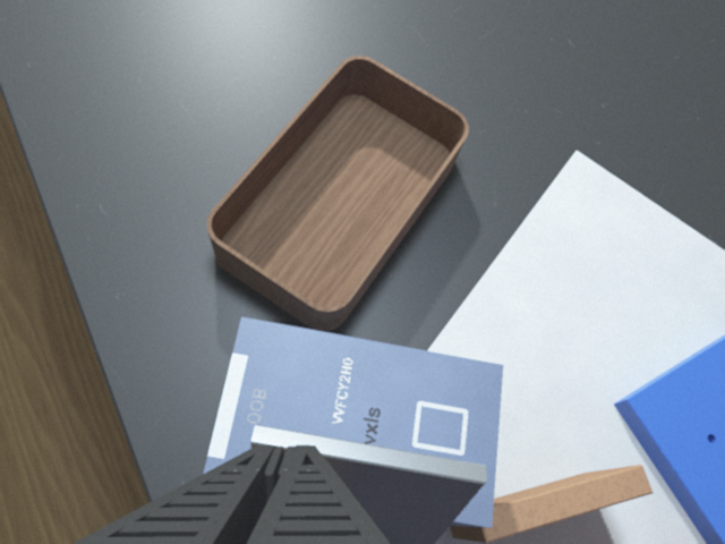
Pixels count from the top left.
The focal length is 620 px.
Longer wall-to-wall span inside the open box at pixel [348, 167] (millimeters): 147
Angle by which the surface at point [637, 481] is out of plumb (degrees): 90
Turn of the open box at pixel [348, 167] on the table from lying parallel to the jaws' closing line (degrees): 56
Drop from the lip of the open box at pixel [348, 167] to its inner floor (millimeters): 34
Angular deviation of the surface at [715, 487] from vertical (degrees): 90
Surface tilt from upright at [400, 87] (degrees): 1
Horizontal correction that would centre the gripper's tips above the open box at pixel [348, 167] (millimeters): 168
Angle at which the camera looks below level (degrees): 68
